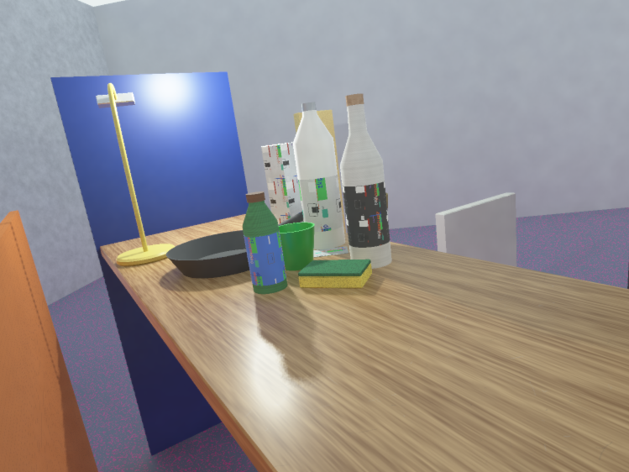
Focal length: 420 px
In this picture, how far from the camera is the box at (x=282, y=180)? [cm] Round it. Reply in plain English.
Looks like 106 centimetres.

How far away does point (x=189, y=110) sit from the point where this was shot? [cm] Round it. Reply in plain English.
139 centimetres or so.

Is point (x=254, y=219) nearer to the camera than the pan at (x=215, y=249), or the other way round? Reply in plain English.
Point (x=254, y=219) is nearer.

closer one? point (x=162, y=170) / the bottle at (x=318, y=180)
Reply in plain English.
The bottle at (x=318, y=180) is in front.

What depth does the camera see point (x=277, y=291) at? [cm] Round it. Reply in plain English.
It's roughly 70 centimetres from the lens.

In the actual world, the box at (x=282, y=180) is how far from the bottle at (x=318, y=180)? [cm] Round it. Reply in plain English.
Approximately 20 centimetres.

